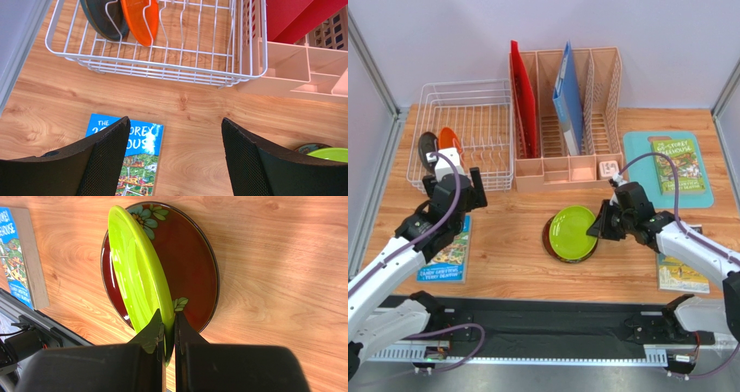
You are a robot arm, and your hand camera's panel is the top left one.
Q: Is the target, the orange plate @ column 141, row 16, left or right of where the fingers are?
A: Left.
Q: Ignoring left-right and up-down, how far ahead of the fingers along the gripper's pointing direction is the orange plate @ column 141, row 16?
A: 207 millimetres.
